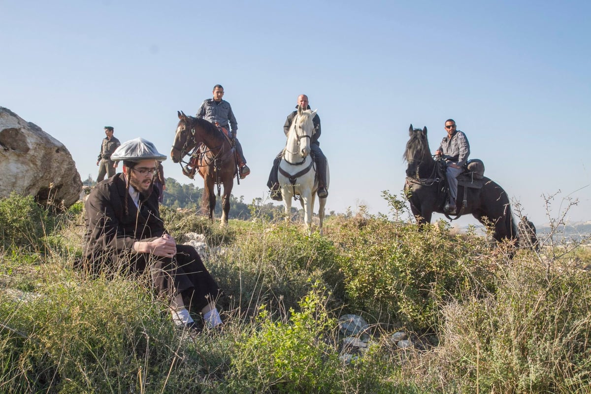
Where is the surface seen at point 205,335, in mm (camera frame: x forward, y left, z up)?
(4035, 712, -1092)

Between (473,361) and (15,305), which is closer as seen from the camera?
(15,305)

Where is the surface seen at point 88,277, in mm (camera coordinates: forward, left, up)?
(3838, 1551, -599)

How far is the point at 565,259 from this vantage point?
5.38m

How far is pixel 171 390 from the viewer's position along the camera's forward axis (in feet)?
10.5

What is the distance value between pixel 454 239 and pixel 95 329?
5.07 metres

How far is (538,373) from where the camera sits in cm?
379

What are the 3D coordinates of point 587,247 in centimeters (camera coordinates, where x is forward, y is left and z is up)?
(1463, -835, -146)

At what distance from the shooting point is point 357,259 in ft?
21.4

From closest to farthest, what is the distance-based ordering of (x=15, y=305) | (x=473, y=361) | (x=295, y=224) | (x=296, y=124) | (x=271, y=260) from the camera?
(x=15, y=305) < (x=473, y=361) < (x=271, y=260) < (x=295, y=224) < (x=296, y=124)

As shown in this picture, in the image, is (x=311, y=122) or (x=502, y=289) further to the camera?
(x=311, y=122)

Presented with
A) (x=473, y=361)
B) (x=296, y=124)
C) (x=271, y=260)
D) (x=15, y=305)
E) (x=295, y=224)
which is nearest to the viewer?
(x=15, y=305)

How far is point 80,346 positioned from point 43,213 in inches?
216

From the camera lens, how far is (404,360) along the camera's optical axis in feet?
14.8

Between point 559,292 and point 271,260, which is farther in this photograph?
point 271,260

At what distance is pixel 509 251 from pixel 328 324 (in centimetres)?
373

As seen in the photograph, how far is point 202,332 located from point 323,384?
1.09m

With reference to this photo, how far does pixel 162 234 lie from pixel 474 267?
3.48m

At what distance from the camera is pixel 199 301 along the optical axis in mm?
4762

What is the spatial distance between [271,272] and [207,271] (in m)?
1.30

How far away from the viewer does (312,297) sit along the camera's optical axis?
3.89 metres

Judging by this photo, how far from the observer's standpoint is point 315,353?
11.8 feet

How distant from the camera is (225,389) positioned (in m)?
3.30
